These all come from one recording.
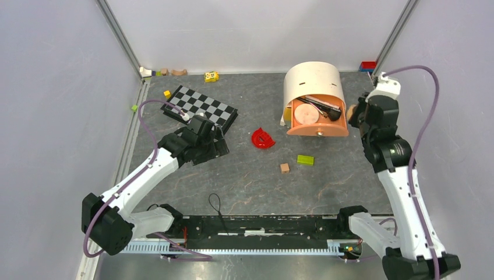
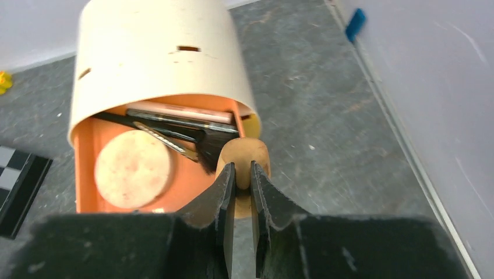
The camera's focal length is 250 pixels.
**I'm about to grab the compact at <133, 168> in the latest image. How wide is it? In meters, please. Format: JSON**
{"result_m": 0.087}

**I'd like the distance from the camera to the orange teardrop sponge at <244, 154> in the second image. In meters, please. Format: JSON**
{"result_m": 0.152}

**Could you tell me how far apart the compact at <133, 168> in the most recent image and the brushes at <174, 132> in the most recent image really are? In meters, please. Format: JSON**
{"result_m": 0.061}

